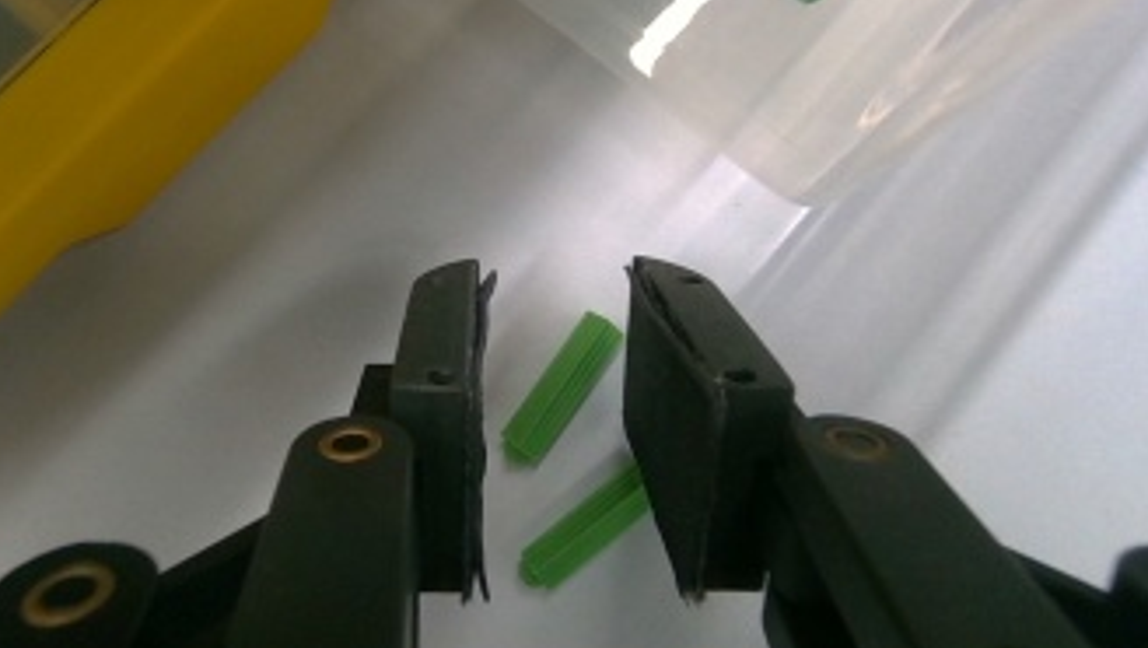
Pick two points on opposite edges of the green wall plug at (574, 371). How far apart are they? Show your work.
Actual size ≈ 2.6 cm
Edge pixels: (511, 462), (609, 321)
Size in pixels = √((609 - 511)² + (462 - 321)²) = 172 px
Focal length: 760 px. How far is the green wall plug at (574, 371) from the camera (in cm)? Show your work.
Depth = focal length · actual size / size in pixels = 760 · 2.6 / 172 = 11.5 cm
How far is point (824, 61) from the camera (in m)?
0.127
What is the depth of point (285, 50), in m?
0.128
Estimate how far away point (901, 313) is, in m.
0.117
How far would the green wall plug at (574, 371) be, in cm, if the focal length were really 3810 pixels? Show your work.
Depth = focal length · actual size / size in pixels = 3810 · 2.6 / 172 = 57.6 cm
